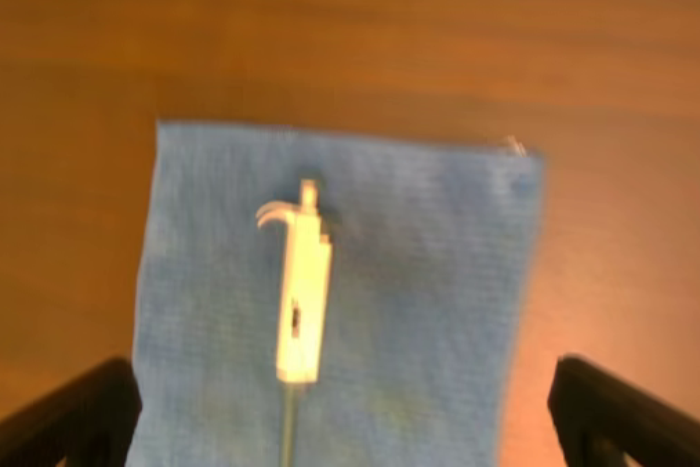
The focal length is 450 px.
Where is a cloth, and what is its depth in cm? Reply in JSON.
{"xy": [430, 206], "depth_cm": 31.4}
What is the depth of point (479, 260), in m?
0.309
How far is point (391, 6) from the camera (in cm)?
31.5
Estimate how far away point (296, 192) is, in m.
0.331
